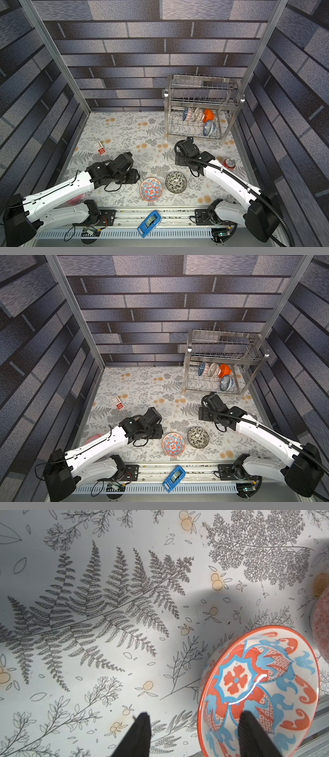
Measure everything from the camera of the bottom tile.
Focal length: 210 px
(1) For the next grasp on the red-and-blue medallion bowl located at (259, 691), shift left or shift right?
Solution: right
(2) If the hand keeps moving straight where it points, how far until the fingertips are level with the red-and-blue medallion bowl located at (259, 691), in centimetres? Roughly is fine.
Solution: 10
